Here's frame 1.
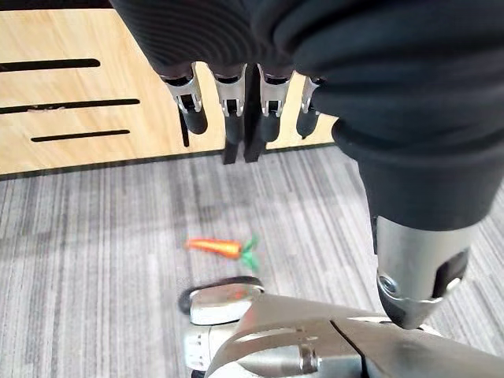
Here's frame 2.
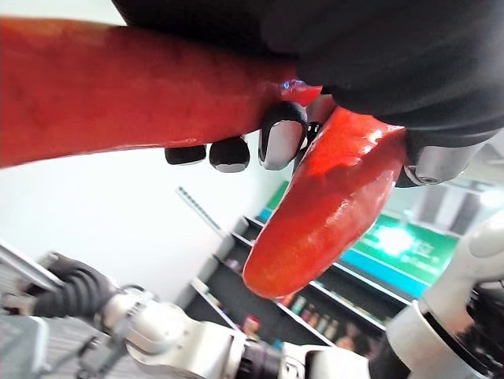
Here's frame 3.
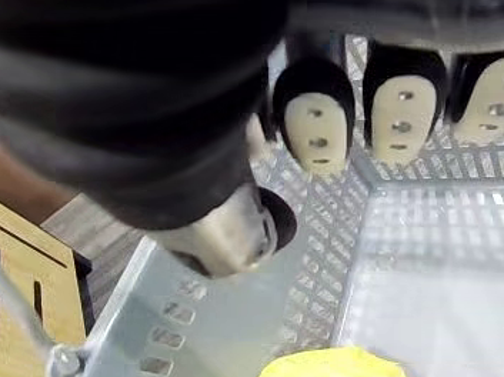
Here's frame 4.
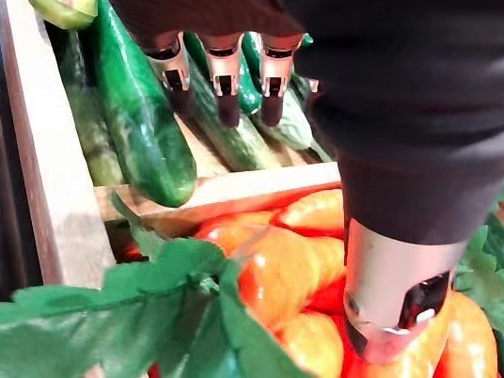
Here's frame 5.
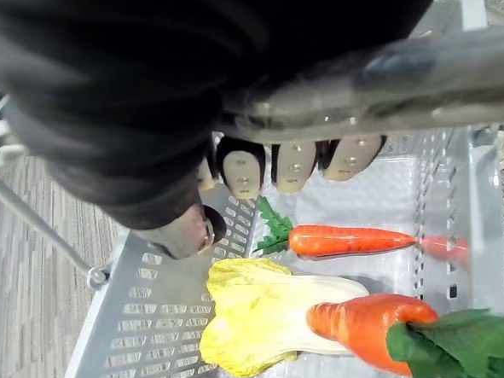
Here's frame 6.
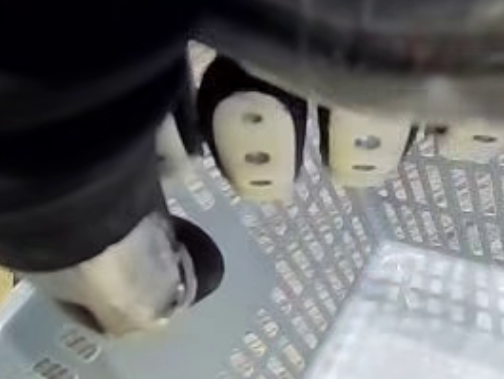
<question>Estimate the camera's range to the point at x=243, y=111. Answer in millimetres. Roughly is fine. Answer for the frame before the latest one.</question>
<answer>Close to 69 millimetres.</answer>
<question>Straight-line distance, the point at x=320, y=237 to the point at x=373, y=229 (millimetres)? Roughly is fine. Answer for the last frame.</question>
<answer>About 65 millimetres apart.</answer>
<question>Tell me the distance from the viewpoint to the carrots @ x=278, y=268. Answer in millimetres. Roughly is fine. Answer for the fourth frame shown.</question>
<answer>I'd say 110 millimetres.</answer>
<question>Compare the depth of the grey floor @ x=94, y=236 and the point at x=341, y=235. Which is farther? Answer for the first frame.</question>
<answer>The point at x=341, y=235 is the farther one.</answer>
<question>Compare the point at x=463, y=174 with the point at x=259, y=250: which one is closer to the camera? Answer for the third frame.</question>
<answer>Going with the point at x=259, y=250.</answer>
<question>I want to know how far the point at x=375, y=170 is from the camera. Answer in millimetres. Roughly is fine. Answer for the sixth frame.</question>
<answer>Roughly 102 millimetres.</answer>
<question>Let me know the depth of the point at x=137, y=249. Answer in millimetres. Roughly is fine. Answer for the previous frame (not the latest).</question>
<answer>The camera is 239 millimetres from the point at x=137, y=249.</answer>
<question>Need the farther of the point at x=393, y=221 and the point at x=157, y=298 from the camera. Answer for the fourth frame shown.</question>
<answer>the point at x=157, y=298</answer>
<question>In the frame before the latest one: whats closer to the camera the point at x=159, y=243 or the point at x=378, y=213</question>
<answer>The point at x=159, y=243, I think.</answer>
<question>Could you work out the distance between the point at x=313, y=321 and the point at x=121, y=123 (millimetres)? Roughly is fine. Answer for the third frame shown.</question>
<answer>About 306 millimetres apart.</answer>
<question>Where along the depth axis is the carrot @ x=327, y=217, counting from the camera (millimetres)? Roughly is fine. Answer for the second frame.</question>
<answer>I'd say 89 millimetres.</answer>
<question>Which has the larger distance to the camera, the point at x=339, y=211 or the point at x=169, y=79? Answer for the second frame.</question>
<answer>the point at x=339, y=211</answer>
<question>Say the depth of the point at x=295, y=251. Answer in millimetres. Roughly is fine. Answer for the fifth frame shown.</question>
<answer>It's about 343 millimetres away.</answer>
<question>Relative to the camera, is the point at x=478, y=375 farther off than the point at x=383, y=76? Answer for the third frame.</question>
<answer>Yes.</answer>
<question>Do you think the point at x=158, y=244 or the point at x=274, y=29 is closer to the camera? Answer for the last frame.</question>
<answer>I'd say the point at x=274, y=29.</answer>
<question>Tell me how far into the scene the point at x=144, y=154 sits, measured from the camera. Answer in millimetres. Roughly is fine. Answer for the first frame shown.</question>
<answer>The camera is 664 millimetres from the point at x=144, y=154.</answer>
